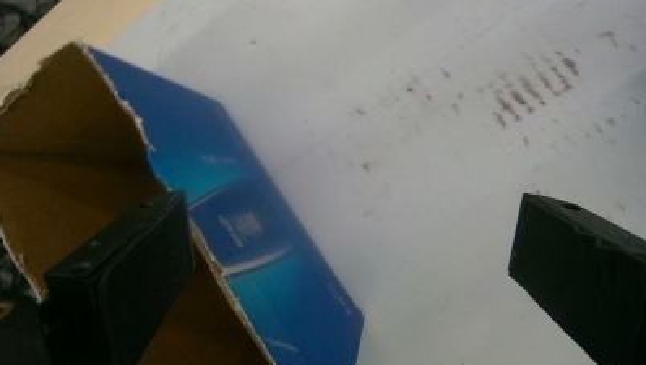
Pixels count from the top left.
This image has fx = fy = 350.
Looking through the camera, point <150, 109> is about 7.9 in away.
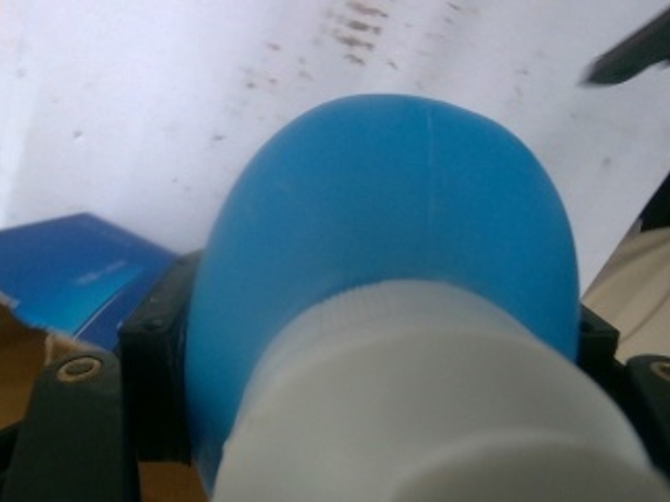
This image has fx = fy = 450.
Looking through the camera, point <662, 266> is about 18.8 in away.
